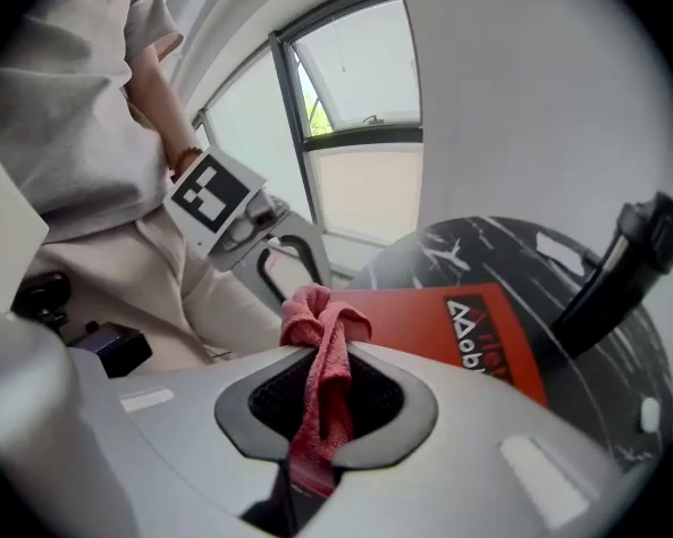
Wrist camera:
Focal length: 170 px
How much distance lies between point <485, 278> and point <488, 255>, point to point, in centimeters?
7.0 cm.

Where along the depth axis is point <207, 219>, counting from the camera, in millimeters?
119 mm.

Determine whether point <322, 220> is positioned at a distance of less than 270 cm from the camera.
Yep.

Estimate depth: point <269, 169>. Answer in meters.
1.550 m.

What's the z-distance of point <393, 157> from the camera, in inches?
35.0 in.

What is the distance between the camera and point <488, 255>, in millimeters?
270 mm.

